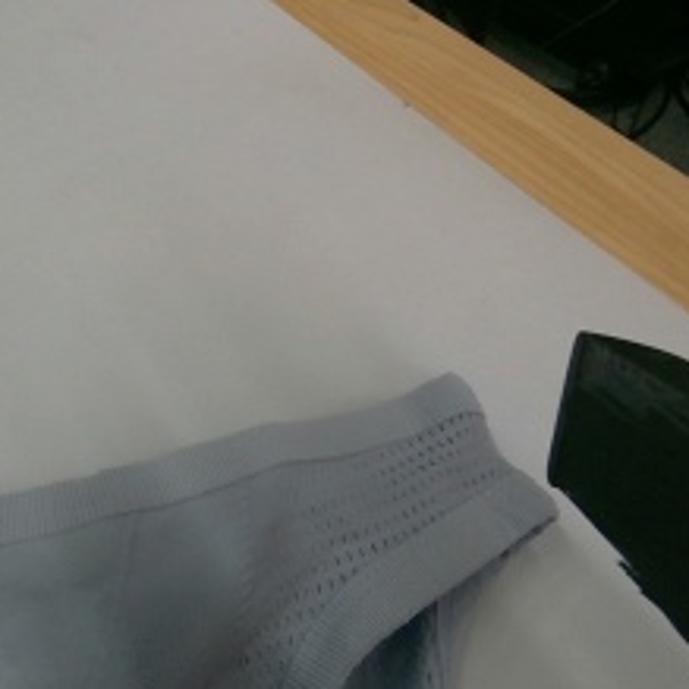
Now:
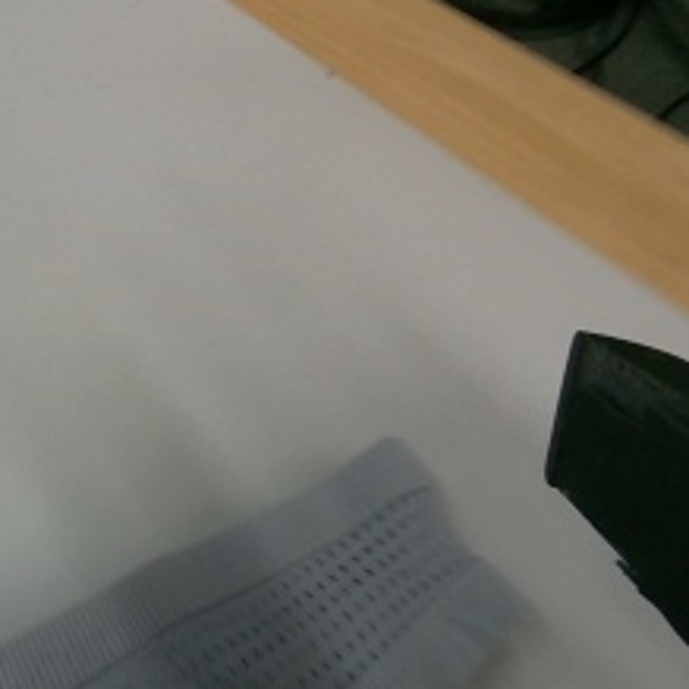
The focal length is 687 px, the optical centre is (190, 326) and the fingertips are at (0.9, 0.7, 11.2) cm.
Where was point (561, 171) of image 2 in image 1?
[598, 206]
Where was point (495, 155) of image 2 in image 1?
[541, 187]
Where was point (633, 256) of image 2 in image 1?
[655, 280]
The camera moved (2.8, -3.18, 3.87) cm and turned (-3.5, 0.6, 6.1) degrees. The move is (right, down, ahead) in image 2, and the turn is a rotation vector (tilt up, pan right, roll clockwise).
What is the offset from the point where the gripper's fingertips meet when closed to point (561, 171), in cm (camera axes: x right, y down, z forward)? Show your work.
Same point in image 1: (598, 206)
Lens distortion: small
Without the rotation = (598, 206) rotated by (3.5, -0.6, -6.1) degrees = (577, 120)
Disparity in y = 120 − 171 = -51 px
Pixels from centre = 120 − 326 = -206 px
Depth = (focal length × move down − pixels from centre × move ahead) / disparity = (687 × (-3.18) − (-206) × 3.87) / (-51) = (-2184.66 − (-797.22)) / (-51) = -1387.44 / (-51) = 27.2 cm
Right of the camera ≈ 14.9 cm
Down from the camera ≈ -6.2 cm
From the fingertips = (right, down, depth) − fingertips = (14.9, -6.2, 27.2) − (0.9, 0.7, 11.2) = (14.0, -6.9, 16.0) cm
Between the fingers? no
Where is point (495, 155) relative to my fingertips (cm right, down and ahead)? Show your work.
Same point in image 1: (541, 187)
Lens distortion: small
Without the rotation = (541, 187) rotated by (3.5, -0.6, -6.1) degrees = (518, 107)
Disparity in y = 107 − 155 = -48 px
Pixels from centre = 107 − 326 = -219 px
Depth = (focal length × move down − pixels from centre × move ahead) / disparity = (687 × (-3.18) − (-219) × 3.87) / (-48) = (-2184.66 − (-847.53)) / (-48) = -1337.13 / (-48) = 27.9 cm
Right of the camera = (x − centre x) × depth / focal length = (495 − 190) × 27.9 / 687 = 12.4 cm
Down from the camera = (y − centre y) × depth / focal length = (155 − 326) × 27.9 / 687 = -6.9 cm
From the fingertips = (right, down, depth) − fingertips = (12.4, -6.9, 27.9) − (0.9, 0.7, 11.2) = (11.5, -7.6, 16.7) cm
Between the fingers? no
